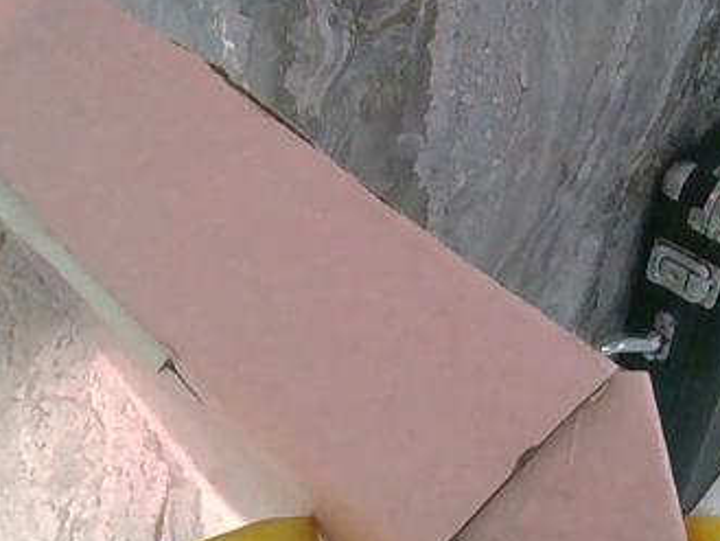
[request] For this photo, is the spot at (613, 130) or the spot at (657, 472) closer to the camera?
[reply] the spot at (657, 472)
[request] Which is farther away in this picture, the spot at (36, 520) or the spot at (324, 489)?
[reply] the spot at (36, 520)
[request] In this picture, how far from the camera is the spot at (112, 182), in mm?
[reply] 116 mm
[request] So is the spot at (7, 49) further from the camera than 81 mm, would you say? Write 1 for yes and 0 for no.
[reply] 1
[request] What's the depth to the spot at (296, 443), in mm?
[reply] 88 mm
